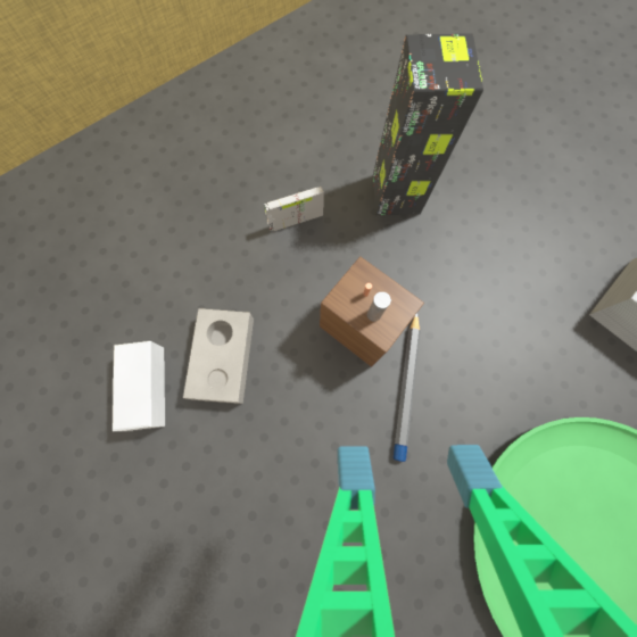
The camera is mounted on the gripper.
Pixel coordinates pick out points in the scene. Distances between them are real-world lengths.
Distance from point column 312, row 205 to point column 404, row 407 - 203 mm
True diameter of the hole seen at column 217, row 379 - 17 mm
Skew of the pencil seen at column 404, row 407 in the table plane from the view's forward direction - 8 degrees
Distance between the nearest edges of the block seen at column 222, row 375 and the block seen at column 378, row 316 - 62 mm
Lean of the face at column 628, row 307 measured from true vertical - 0 degrees
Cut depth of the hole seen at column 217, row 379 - 4 mm
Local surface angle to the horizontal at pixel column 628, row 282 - 90 degrees
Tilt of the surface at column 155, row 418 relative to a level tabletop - 88 degrees
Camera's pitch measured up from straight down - 16 degrees
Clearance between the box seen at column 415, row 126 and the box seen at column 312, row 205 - 54 mm
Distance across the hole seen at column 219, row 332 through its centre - 23 mm
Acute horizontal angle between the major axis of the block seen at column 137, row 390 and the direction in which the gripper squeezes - 84 degrees
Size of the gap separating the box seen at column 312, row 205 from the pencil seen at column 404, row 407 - 135 mm
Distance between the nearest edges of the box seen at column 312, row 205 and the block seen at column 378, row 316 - 82 mm
